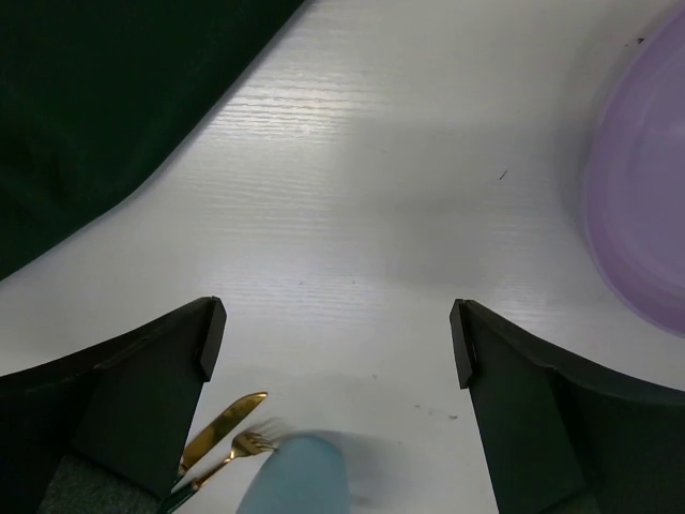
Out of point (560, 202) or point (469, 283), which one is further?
point (469, 283)

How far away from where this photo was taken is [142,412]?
0.099 m

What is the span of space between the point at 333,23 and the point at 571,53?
123 millimetres

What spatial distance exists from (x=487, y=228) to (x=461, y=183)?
3.2 cm

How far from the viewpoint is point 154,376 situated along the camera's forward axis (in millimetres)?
105

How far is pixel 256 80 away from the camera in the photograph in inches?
9.23

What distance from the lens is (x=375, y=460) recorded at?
327 mm

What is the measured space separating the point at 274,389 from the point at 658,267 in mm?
265

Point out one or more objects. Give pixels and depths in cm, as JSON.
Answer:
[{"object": "knife", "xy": [219, 429], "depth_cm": 33.5}, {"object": "plate", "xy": [642, 205], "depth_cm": 23.2}, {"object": "cup", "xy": [294, 475], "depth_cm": 28.8}]

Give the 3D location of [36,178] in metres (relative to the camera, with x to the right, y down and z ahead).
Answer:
(-0.192, -0.046, 0.253)

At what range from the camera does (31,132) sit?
250 mm

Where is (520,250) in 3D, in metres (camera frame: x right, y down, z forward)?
(0.101, -0.002, 0.251)

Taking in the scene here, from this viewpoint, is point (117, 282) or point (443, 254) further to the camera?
point (117, 282)

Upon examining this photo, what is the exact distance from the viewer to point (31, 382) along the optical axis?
76 mm

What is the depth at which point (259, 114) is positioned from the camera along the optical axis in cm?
24.1

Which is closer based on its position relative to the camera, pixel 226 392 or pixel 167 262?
pixel 167 262

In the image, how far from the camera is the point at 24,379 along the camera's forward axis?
0.078m

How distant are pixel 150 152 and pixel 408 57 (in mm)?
158
